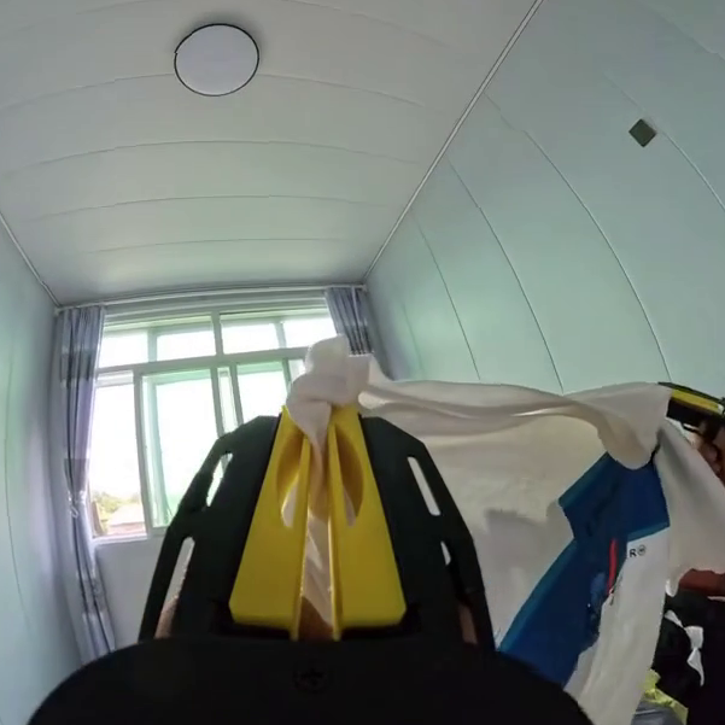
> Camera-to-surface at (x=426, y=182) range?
2.83 m
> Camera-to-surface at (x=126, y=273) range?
2.59 m
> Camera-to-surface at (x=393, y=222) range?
3.25 m
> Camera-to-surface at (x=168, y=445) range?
2.66 m
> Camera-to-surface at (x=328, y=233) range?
3.15 m
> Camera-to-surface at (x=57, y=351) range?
2.32 m
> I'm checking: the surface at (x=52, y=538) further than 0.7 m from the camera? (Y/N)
Y
